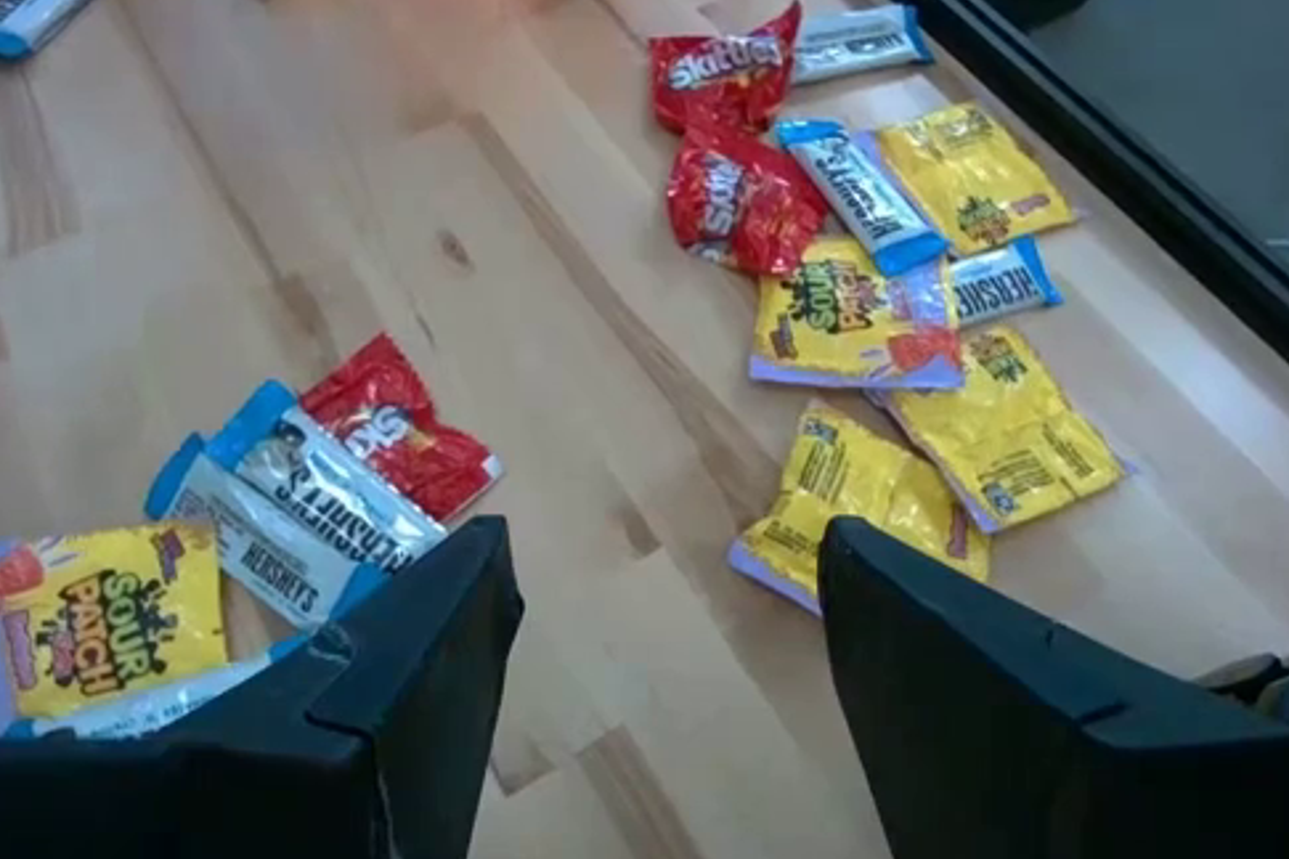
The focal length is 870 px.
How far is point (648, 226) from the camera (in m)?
0.375
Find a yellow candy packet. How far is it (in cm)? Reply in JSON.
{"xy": [88, 608], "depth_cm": 27.8}
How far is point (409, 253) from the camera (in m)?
0.362
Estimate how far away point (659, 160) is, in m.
0.394
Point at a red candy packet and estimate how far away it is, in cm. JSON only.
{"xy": [720, 75], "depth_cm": 40.0}
